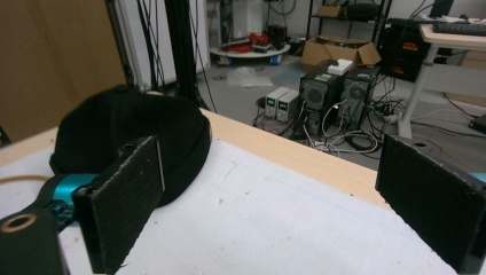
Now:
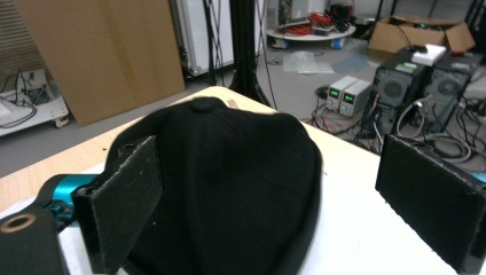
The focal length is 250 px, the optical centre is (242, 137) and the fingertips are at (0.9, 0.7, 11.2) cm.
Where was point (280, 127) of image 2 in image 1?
[178, 104]
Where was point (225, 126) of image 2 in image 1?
[136, 100]
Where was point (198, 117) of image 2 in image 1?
[118, 95]
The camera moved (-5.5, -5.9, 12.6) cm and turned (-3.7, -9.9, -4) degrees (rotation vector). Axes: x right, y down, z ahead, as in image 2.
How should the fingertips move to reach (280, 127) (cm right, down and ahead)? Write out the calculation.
Match in image 1: (178, 104)
Lens distortion: small
Without the rotation = (178, 104) rotated by (3.7, 9.9, 4) degrees = (225, 86)
Disparity in x = 225 - 280 = -55 px
Pixels from centre = 225 - 242 = -17 px
Depth = (focal length · move right - pixels from centre · move ahead) / disparity = (250 · (-5.5) - (-17) · 12.6) / (-55) = (-1375 - (-214.2)) / (-55) = -1160.8 / (-55) = 21.1 cm
Right of the camera = (x - centre x) · depth / focal length = (280 - 242) · 21.1 / 250 = 3.2 cm
Down from the camera = (y - centre y) · depth / focal length = (127 - 137) · 21.1 / 250 = -0.8 cm
Offset = (right, down, depth) - fingertips = (3.2, -0.8, 21.1) - (0.9, 0.7, 11.2) = (2.3, -1.5, 9.9) cm
Would closing now pinch that exact spot? no
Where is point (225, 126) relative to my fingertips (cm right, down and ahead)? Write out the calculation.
Match in image 1: (136, 100)
Lens distortion: small
Without the rotation = (136, 100) rotated by (3.7, 9.9, 4) degrees = (186, 80)
Disparity in y = 80 - 126 = -46 px
Pixels from centre = 80 - 137 = -57 px
Depth = (focal length · move down - pixels from centre · move ahead) / disparity = (250 · (-5.9) - (-57) · 12.6) / (-46) = (-1475 - (-718.2)) / (-46) = -756.8 / (-46) = 16.5 cm
Right of the camera = (x - centre x) · depth / focal length = (225 - 242) · 16.5 / 250 = -1.1 cm
Down from the camera = (y - centre y) · depth / focal length = (126 - 137) · 16.5 / 250 = -0.7 cm
Offset = (right, down, depth) - fingertips = (-1.1, -0.7, 16.5) - (0.9, 0.7, 11.2) = (-2.0, -1.4, 5.3) cm
Would closing now pinch that exact spot? no
